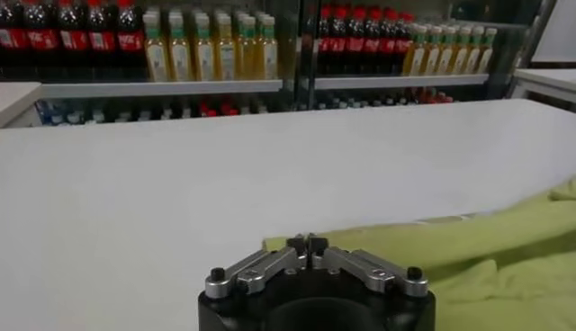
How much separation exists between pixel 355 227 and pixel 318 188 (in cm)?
7.4

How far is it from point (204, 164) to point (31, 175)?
19.7 cm

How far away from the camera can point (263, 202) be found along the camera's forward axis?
1.092 ft

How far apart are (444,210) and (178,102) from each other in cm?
106.5

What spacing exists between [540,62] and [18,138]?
3.274m

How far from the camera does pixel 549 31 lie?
2298 mm

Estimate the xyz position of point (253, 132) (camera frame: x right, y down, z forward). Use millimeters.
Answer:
(-57, -61, 488)

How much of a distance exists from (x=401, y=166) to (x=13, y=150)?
1.732ft

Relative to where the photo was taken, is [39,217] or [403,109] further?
[403,109]

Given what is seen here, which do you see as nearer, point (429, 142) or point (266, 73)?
point (429, 142)

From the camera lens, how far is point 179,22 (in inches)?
35.29

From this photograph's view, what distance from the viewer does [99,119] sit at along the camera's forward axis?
98.7cm

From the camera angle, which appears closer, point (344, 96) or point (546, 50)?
point (344, 96)

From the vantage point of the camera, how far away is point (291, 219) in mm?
314

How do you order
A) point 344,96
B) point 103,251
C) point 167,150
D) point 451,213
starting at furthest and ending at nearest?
point 344,96 → point 167,150 → point 451,213 → point 103,251

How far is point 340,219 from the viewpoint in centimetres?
31.9

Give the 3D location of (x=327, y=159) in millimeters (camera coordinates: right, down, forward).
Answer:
(56, -15, 430)

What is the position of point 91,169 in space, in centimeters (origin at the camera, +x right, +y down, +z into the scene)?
(-24.3, -0.1, 36.4)

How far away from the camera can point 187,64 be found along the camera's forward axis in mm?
943

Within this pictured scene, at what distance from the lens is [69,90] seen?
2.817 ft

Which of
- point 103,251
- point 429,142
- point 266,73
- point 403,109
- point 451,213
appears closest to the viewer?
point 103,251

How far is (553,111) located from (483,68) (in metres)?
0.728

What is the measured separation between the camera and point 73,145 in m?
0.411
